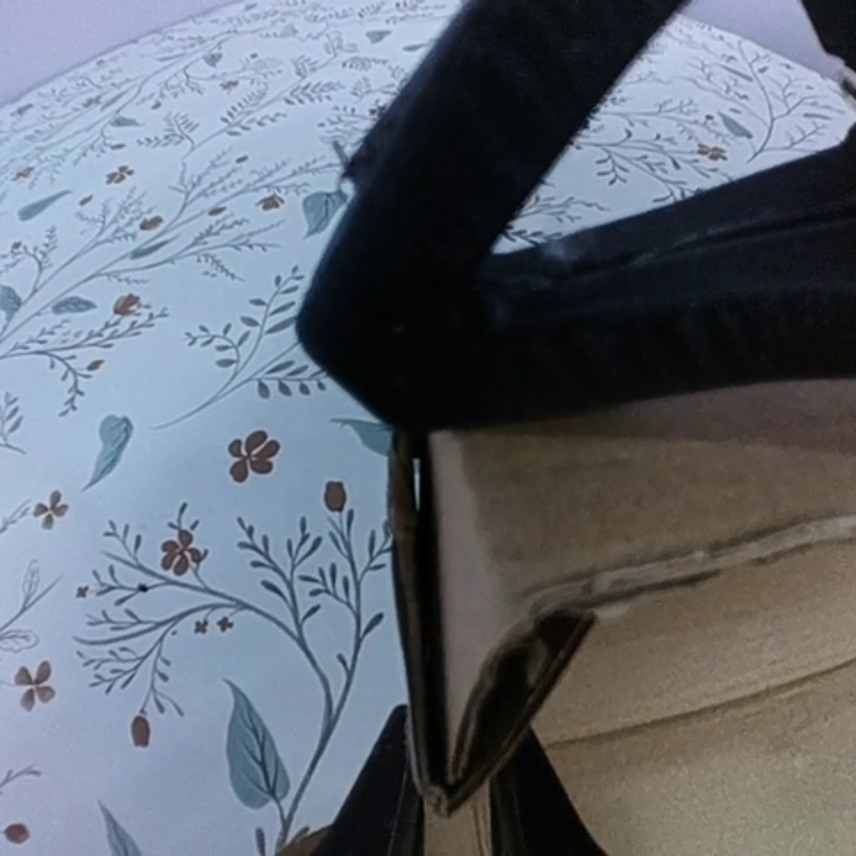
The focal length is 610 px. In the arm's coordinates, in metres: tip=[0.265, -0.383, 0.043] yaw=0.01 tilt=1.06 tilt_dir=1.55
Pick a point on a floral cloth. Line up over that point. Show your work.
Floral cloth: at (147, 650)
Going straight down, the gripper lands at: (458, 733)
Offset right in the image ≈ -0.079 m
Offset up in the image ≈ 0.020 m
Image right, in the arm's axes = (cos(yaw), sin(yaw)) = (cos(0.01), sin(0.01)) = (1.000, 0.010)
Image up, in the arm's axes = (-sin(yaw), cos(yaw)) = (-0.010, 1.000)
Move = offset right × image right + offset up × image up = -0.079 × (1.000, 0.010) + 0.020 × (-0.010, 1.000) = (-0.079, 0.019) m
Target = tip + move = (0.265, -0.383) + (-0.079, 0.019) = (0.186, -0.364) m
Length of the move = √((-0.079)² + 0.019²) = 0.081 m
Lined up already (within 0.02 m)? 0.081 ≥ 0.02, so no
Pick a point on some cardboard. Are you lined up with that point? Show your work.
Cardboard: at (555, 551)
Going straight down, the gripper lands at: (458, 733)
Offset right in the image ≈ 0.004 m
Offset up in the image ≈ 0.008 m
Image right, in the arm's axes = (cos(yaw), sin(yaw)) = (cos(0.01), sin(0.01)) = (1.000, 0.010)
Image up, in the arm's axes = (-sin(yaw), cos(yaw)) = (-0.010, 1.000)
Move = offset right × image right + offset up × image up = 0.004 × (1.000, 0.010) + 0.008 × (-0.010, 1.000) = (0.004, 0.008) m
Target = tip + move = (0.265, -0.383) + (0.004, 0.008) = (0.269, -0.375) m
Length of the move = √(0.004² + 0.008²) = 0.009 m
Lined up (within 0.02 m)? 0.009 < 0.02, so yes
